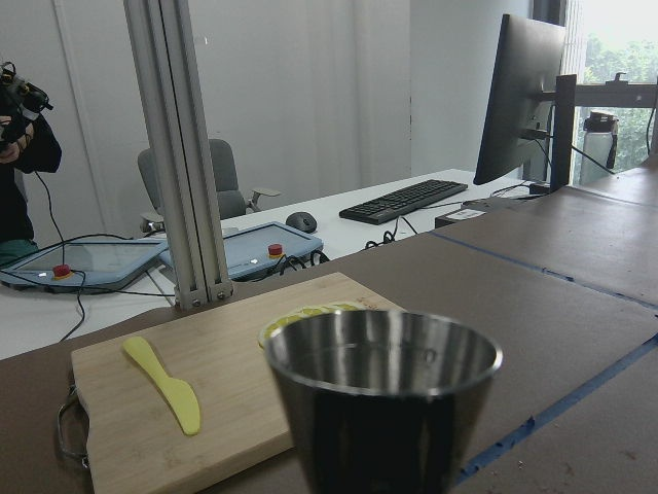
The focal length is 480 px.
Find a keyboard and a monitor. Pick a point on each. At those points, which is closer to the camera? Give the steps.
Keyboard: at (412, 198), depth ≈ 136.5 cm
Monitor: at (526, 82), depth ≈ 101.7 cm
Comparison: 101.7 < 136.5
Closer: monitor
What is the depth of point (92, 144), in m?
2.21
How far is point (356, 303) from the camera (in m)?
0.55
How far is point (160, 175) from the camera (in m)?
0.54
